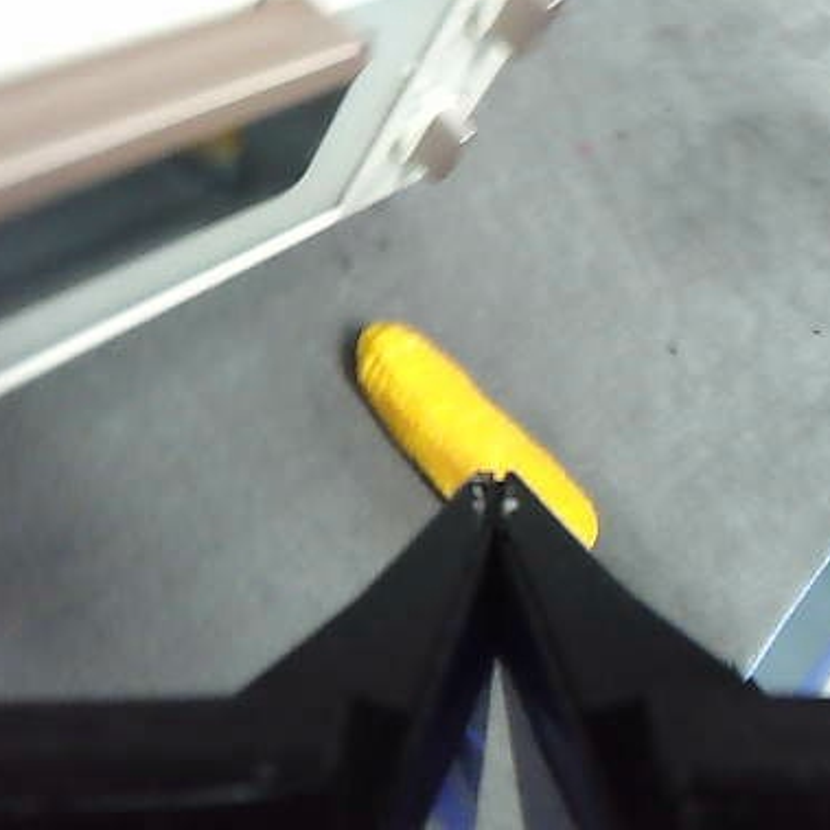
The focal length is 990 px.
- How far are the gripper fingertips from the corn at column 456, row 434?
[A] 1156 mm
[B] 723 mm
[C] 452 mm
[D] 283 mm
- D
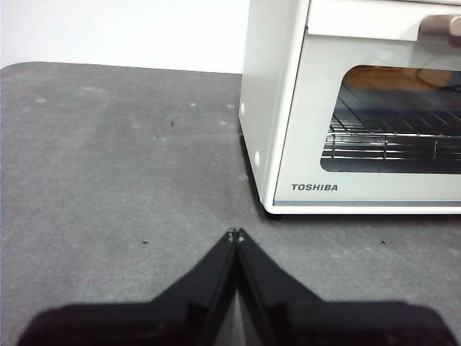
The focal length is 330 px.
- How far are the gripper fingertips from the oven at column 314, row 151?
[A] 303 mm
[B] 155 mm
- B
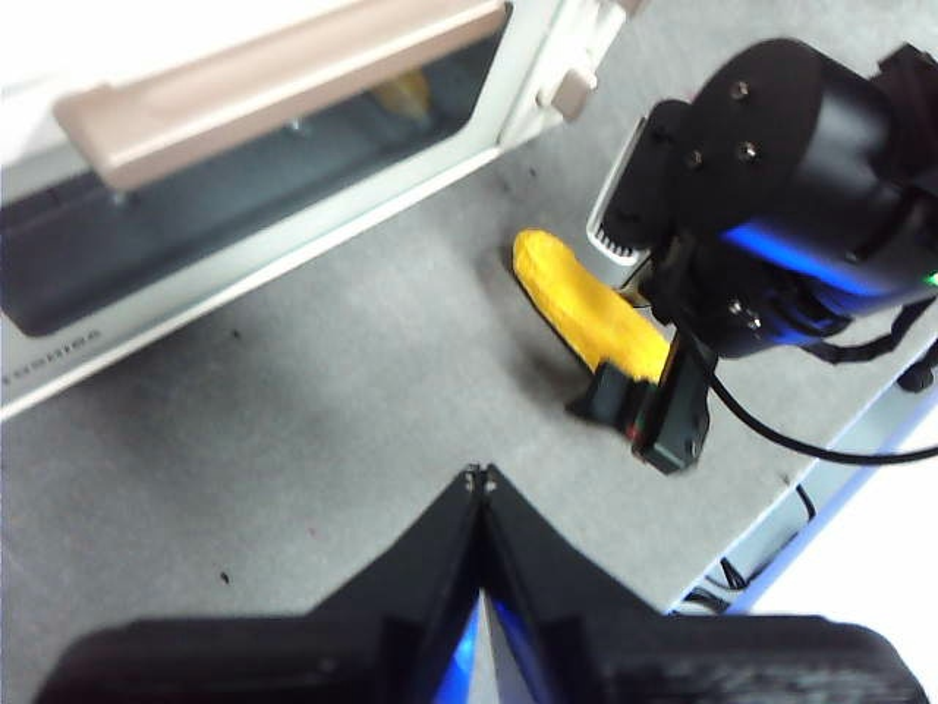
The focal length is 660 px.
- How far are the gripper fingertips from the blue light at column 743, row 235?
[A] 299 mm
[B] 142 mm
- B
